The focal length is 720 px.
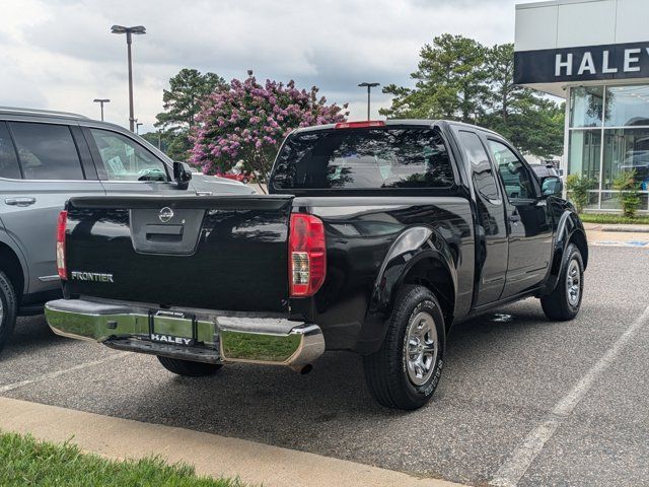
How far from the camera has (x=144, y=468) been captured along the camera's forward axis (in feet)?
11.6

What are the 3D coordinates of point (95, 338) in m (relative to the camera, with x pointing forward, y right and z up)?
(4.25, -1.35, -0.56)

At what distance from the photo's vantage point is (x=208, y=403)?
482 cm

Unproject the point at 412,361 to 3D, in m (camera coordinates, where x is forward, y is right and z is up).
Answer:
(4.52, 0.55, -0.74)

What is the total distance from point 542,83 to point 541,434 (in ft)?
63.4

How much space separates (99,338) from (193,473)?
112 centimetres

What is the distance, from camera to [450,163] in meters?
5.34

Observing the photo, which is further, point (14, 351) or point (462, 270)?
point (14, 351)

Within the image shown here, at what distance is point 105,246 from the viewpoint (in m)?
4.32

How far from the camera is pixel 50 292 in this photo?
629 centimetres

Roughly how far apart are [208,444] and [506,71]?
2278 inches

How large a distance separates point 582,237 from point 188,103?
72693 mm

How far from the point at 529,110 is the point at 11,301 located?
185ft

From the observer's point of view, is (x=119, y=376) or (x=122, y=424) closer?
(x=122, y=424)

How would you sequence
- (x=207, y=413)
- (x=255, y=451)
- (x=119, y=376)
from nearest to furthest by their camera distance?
(x=255, y=451), (x=207, y=413), (x=119, y=376)

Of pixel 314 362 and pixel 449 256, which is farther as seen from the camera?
pixel 314 362

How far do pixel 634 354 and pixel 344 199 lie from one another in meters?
3.31

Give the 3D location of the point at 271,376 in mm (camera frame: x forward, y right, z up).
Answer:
(5410, -400, -1002)

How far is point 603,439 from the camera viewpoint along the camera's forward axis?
405 cm

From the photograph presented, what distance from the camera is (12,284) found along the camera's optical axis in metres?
6.07

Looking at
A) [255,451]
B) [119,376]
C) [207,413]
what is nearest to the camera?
[255,451]

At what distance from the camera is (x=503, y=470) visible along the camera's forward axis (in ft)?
12.0

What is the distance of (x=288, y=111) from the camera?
2114cm
